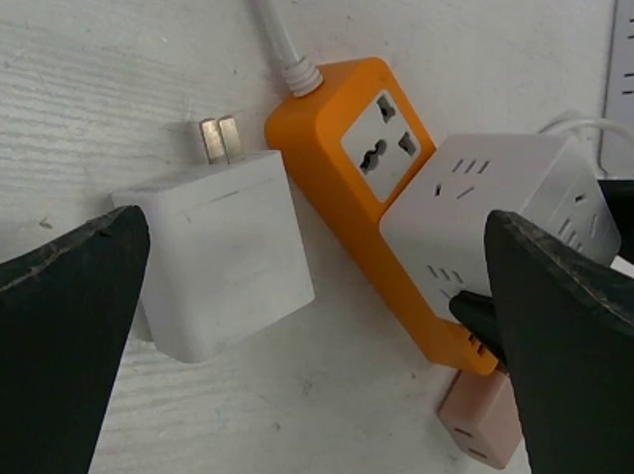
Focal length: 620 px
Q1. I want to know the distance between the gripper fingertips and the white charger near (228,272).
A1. 2.4 inches

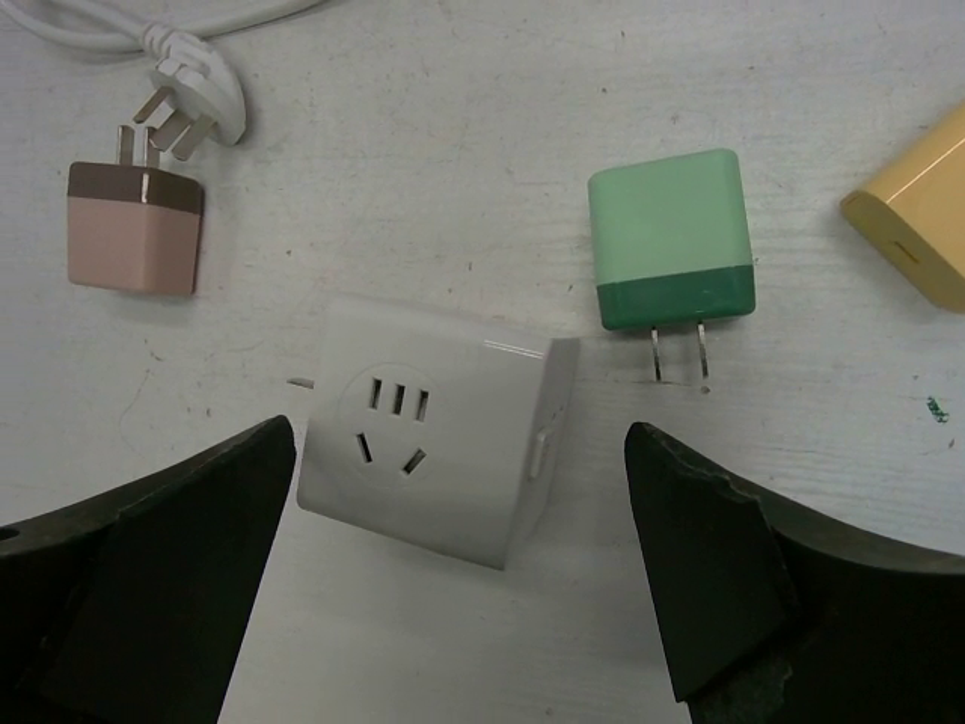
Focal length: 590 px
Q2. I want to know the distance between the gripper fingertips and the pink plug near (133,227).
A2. 5.8 inches

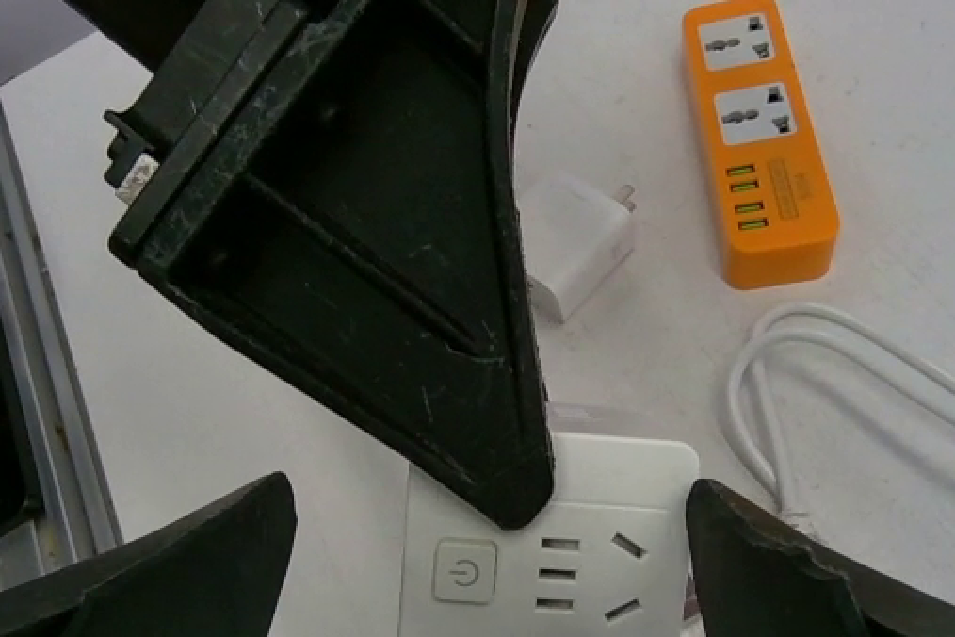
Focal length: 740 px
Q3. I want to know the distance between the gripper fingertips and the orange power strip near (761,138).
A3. 10.8 inches

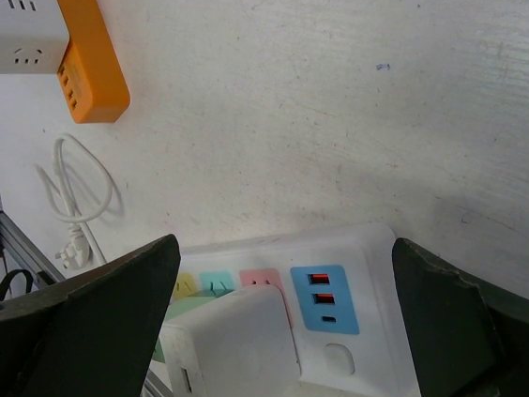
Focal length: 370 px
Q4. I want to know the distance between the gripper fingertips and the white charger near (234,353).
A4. 2.3 inches

